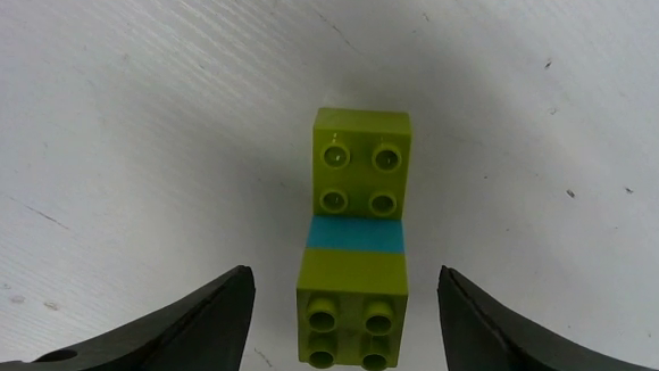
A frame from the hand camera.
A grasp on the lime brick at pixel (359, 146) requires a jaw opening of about 0.030 m.
